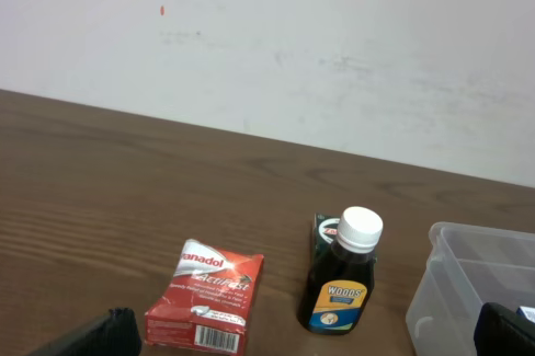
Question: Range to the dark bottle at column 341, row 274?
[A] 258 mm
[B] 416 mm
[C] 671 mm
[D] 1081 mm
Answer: A

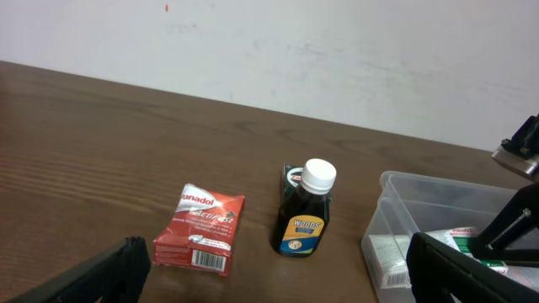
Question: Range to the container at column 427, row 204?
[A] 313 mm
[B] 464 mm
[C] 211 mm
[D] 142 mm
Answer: A

